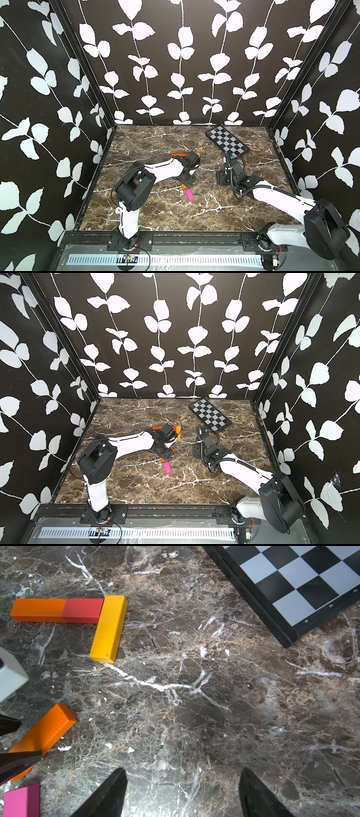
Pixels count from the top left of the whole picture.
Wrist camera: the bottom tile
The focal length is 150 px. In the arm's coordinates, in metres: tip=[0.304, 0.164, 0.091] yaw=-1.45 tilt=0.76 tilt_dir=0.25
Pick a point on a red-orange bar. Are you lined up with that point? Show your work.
Red-orange bar: pixel (83, 611)
Going straight down, the gripper lands at: (190, 757)
Offset right in the image ≈ -0.152 m
Offset up in the image ≈ 0.179 m
Image right, in the arm's axes = (cos(yaw), sin(yaw)) = (cos(-1.45), sin(-1.45)) = (0.121, -0.993)
Image up, in the arm's axes = (-sin(yaw), cos(yaw)) = (0.993, 0.121)
Move = offset right × image right + offset up × image up = -0.152 × (0.121, -0.993) + 0.179 × (0.993, 0.121) = (0.159, 0.173) m
Target = tip + move = (0.304, 0.164) + (0.159, 0.173) = (0.463, 0.337) m
Distance to move = √(0.159² + 0.173²) = 0.235 m
Lined up (within 0.02 m)? 0.235 ≥ 0.02, so no
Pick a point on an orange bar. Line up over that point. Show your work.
Orange bar: pixel (38, 610)
Going straight down, the gripper lands at: (190, 757)
Offset right in the image ≈ -0.227 m
Offset up in the image ≈ 0.188 m
Image right, in the arm's axes = (cos(yaw), sin(yaw)) = (cos(-1.45), sin(-1.45)) = (0.121, -0.993)
Image up, in the arm's axes = (-sin(yaw), cos(yaw)) = (0.993, 0.121)
Move = offset right × image right + offset up × image up = -0.227 × (0.121, -0.993) + 0.188 × (0.993, 0.121) = (0.159, 0.248) m
Target = tip + move = (0.304, 0.164) + (0.159, 0.248) = (0.463, 0.412) m
Distance to move = √(0.159² + 0.248²) = 0.295 m
Already lined up (within 0.02 m)? 0.295 ≥ 0.02, so no
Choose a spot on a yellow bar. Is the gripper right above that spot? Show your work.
Yellow bar: pixel (108, 629)
Going straight down, the gripper lands at: (190, 757)
Offset right in the image ≈ -0.109 m
Offset up in the image ≈ 0.149 m
Image right, in the arm's axes = (cos(yaw), sin(yaw)) = (cos(-1.45), sin(-1.45)) = (0.121, -0.993)
Image up, in the arm's axes = (-sin(yaw), cos(yaw)) = (0.993, 0.121)
Move = offset right × image right + offset up × image up = -0.109 × (0.121, -0.993) + 0.149 × (0.993, 0.121) = (0.135, 0.126) m
Target = tip + move = (0.304, 0.164) + (0.135, 0.126) = (0.439, 0.290) m
Distance to move = √(0.135² + 0.126²) = 0.185 m
Lined up (within 0.02 m)? 0.185 ≥ 0.02, so no
